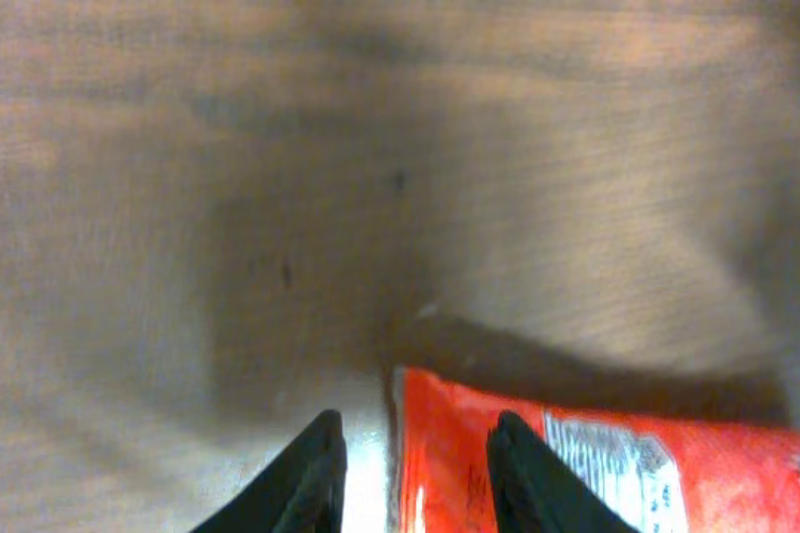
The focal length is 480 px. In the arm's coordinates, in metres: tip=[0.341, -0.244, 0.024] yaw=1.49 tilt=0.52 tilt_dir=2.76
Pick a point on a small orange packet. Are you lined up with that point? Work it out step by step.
Small orange packet: pixel (685, 475)
Where the gripper would land: (389, 399)
Offset right in the image ≈ 0.073 m
Offset up in the image ≈ -0.017 m
Image right, in the arm's axes = (cos(yaw), sin(yaw)) = (cos(1.49), sin(1.49)) = (0.081, 0.997)
Image up, in the arm's axes = (-sin(yaw), cos(yaw)) = (-0.997, 0.081)
Move = offset right * image right + offset up * image up = 0.073 * (0.081, 0.997) + (-0.017) * (-0.997, 0.081) = (0.023, 0.071) m
Target = tip + move = (0.341, -0.244) + (0.023, 0.071) = (0.364, -0.173) m
Distance to move = sqrt(0.023^2 + 0.071^2) = 0.075 m
Lined up (within 0.02 m)? 0.075 >= 0.02, so no
